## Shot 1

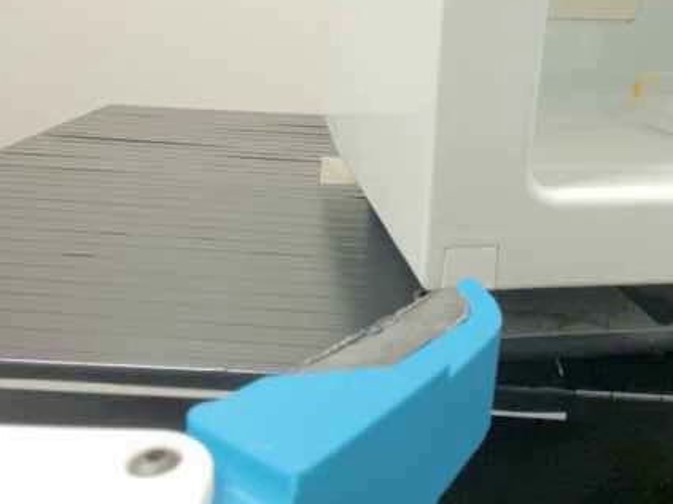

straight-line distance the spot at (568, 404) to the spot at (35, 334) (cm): 21.1
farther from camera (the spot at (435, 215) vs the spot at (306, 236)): spot at (306, 236)
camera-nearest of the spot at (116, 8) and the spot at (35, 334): spot at (35, 334)
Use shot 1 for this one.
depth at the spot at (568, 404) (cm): 26.1
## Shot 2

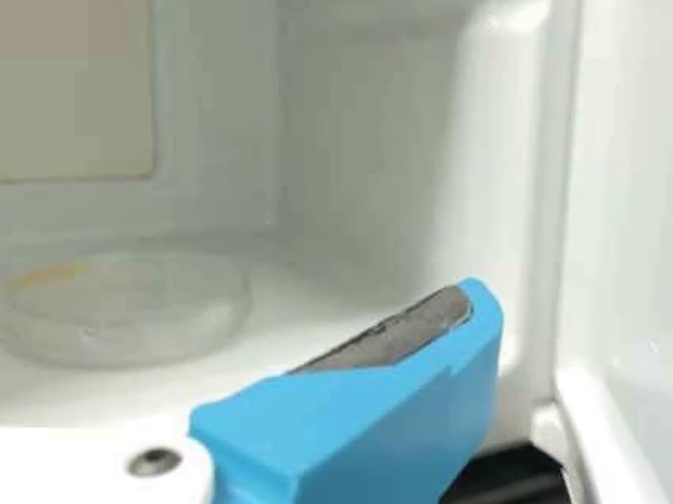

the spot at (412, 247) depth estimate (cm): 33.7
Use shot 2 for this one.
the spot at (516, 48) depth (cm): 25.4
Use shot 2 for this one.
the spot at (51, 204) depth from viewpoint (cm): 44.8
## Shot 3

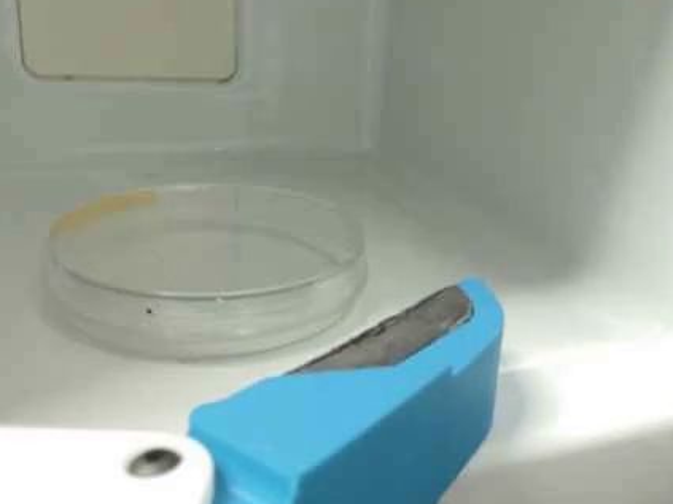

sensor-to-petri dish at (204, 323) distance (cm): 19.5
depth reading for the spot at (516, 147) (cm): 28.7
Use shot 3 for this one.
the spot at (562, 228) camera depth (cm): 26.3
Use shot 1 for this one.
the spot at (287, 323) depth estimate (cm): 31.5
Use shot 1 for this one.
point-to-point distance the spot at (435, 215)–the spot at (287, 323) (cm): 10.7
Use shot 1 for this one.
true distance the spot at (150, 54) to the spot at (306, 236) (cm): 73.9
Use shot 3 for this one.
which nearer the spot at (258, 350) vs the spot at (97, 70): spot at (258, 350)
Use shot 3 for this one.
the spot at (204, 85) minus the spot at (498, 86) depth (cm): 7.8
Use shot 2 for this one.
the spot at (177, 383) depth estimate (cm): 25.3
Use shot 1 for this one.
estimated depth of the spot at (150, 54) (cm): 105.4
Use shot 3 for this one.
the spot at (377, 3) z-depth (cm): 37.7
